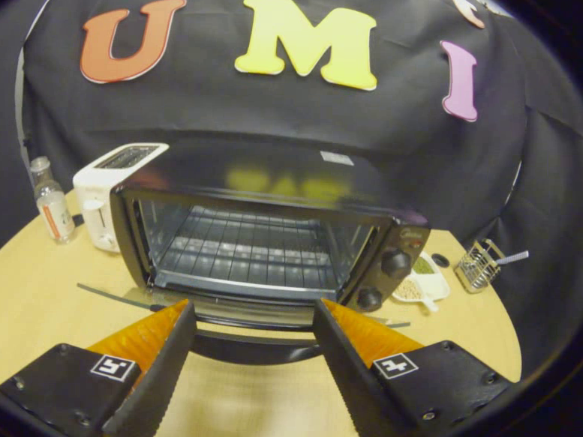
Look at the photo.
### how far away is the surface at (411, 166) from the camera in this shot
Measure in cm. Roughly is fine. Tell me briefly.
The depth of the surface at (411, 166) is 62 centimetres.

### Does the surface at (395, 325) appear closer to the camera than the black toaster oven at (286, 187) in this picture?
No

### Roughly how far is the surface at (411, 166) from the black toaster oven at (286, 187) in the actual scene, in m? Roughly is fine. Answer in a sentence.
The distance separating the surface at (411, 166) and the black toaster oven at (286, 187) is roughly 0.54 metres.

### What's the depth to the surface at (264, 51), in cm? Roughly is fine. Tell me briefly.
The depth of the surface at (264, 51) is 42 centimetres.

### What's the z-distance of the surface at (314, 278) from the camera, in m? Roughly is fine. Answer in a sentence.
The z-distance from the camera to the surface at (314, 278) is 0.33 metres.

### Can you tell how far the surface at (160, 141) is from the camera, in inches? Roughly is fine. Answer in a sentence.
From the viewpoint of this photo, the surface at (160, 141) is 20 inches away.

